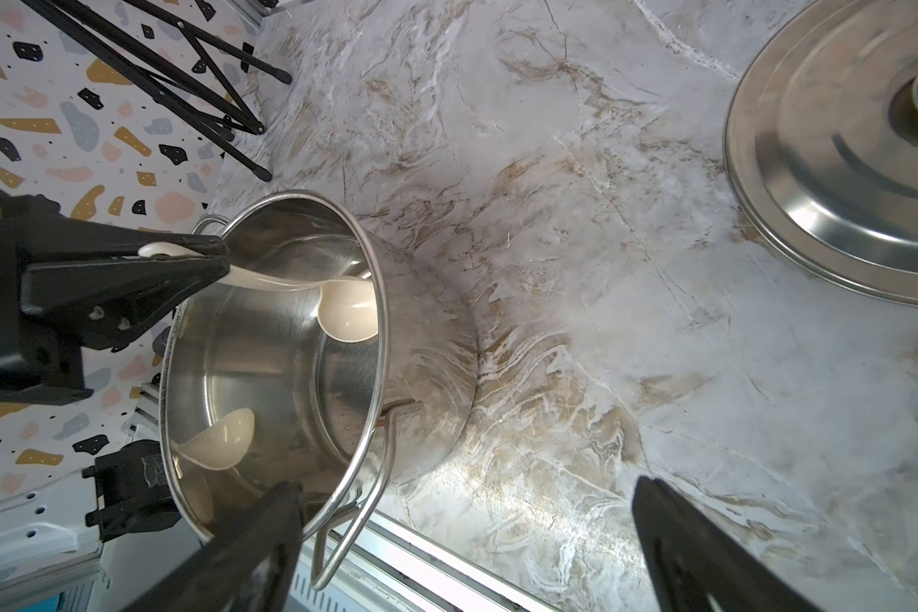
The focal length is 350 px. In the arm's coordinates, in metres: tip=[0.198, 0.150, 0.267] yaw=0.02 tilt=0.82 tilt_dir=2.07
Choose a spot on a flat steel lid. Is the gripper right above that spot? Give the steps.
Flat steel lid: pixel (856, 166)
Going straight down, the gripper lands at: (599, 426)
Gap right in the image ≈ 0.199 m
Gap up in the image ≈ 0.182 m
Image right, in the arm's axes = (cos(yaw), sin(yaw)) = (cos(0.02), sin(0.02)) = (1.000, 0.020)
Image up, in the arm's axes = (-sin(yaw), cos(yaw)) = (-0.020, 1.000)
Move = gap right · image right + gap up · image up = 0.199 · (1.000, 0.020) + 0.182 · (-0.020, 1.000) = (0.195, 0.186) m
Goal = tip + move = (0.198, 0.150) + (0.195, 0.186) = (0.393, 0.336) m
Distance to move = √(0.195² + 0.186²) = 0.269 m
Lined up (within 0.02 m)? 0.269 ≥ 0.02, so no
